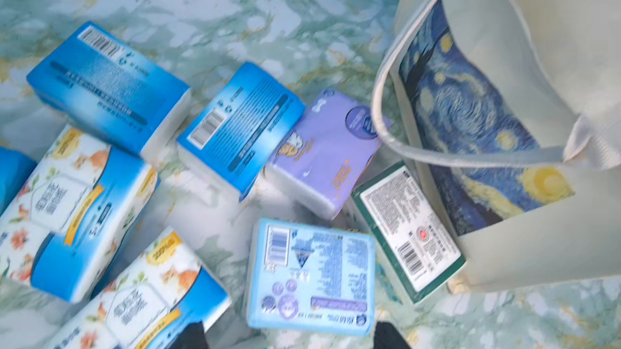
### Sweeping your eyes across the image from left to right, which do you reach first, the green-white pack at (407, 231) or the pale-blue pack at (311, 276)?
The pale-blue pack.

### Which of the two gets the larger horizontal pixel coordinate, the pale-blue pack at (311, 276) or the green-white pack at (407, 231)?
The green-white pack.

